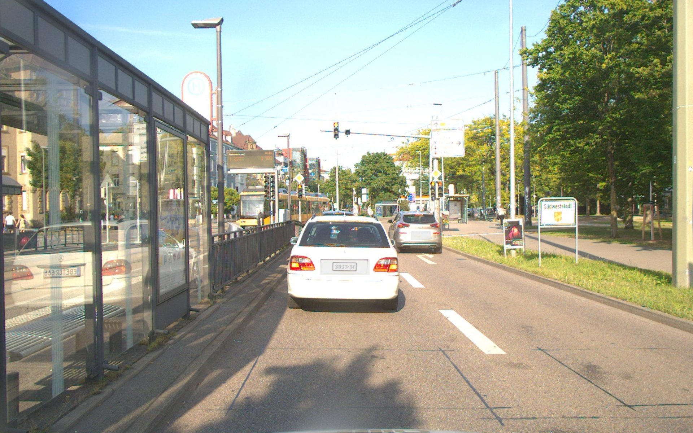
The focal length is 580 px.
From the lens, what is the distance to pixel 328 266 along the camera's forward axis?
8.53 m

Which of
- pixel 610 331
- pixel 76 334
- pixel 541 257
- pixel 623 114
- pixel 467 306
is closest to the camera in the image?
pixel 76 334

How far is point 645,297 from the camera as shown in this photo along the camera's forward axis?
9691mm

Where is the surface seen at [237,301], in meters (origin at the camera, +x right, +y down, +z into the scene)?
(-1.83, 1.35, 9.33)

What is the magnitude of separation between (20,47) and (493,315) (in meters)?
7.35

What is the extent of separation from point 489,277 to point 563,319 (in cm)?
589

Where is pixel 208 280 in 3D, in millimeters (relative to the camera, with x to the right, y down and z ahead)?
(-2140, 951, 8679)

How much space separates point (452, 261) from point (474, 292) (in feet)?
25.7

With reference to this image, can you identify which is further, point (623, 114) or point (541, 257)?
point (623, 114)

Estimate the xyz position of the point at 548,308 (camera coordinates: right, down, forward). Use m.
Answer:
(3.27, 1.53, 9.74)

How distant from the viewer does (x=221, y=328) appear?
282 inches

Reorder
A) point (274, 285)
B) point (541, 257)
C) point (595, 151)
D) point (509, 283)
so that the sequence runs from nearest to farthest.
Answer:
point (274, 285), point (509, 283), point (541, 257), point (595, 151)

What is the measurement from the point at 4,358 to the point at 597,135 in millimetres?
24204

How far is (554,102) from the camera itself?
27.2 m

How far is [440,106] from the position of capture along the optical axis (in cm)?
4160

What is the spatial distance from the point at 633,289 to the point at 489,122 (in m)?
52.6

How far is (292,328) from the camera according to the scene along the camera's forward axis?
799 cm

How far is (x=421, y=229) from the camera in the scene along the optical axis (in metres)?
22.5

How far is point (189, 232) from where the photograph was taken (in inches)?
287

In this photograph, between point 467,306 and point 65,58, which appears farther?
point 467,306

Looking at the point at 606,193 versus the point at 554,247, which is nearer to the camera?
the point at 554,247

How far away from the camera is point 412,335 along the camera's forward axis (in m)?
7.57

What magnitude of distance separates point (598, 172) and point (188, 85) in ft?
73.4
